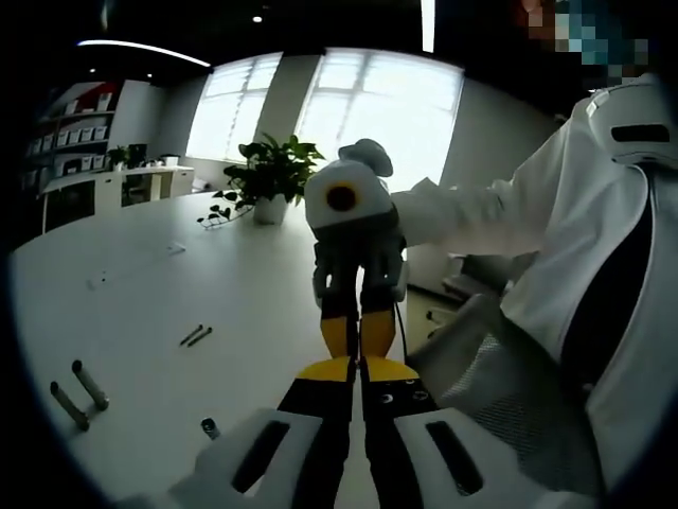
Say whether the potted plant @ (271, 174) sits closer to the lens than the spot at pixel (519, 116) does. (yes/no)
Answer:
yes
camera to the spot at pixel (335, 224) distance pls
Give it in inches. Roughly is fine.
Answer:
~7 inches
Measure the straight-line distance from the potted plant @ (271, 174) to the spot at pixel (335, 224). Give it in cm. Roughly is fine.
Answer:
~69 centimetres
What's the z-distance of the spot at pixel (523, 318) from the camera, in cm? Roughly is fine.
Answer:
~20 centimetres
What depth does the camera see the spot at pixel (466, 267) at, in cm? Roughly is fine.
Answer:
~196 centimetres
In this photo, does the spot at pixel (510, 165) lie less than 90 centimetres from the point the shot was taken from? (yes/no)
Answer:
no
